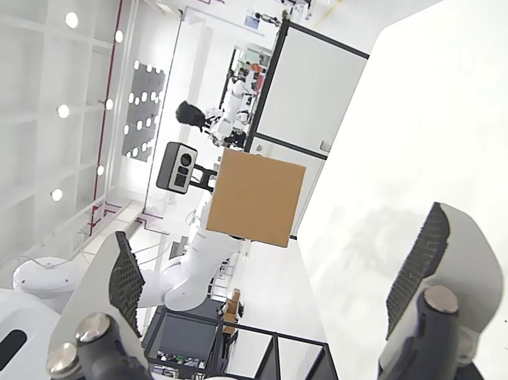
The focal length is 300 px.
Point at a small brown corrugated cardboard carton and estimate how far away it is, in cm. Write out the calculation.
Pixel: (255, 195)
Edge pixels: (214, 188), (296, 207)
Size in the image = sqrt((296 - 214)**2 + (207 - 188)**2) = 84 px
Real size ~ 7.8 cm
Distance from the camera = focal length * real size / size in the image = 300 * 7.8 / 84 = 27.9 cm
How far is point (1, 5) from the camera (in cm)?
354.0
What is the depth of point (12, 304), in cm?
41.6
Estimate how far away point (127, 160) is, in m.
6.25
